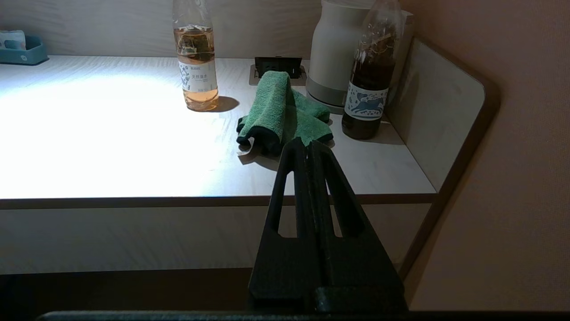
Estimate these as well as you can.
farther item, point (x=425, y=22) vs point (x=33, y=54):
Point (x=33, y=54)
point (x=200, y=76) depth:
50.7 cm
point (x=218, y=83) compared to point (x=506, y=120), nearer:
Point (x=506, y=120)
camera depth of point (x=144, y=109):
53.9 cm
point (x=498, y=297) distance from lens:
32.3 cm
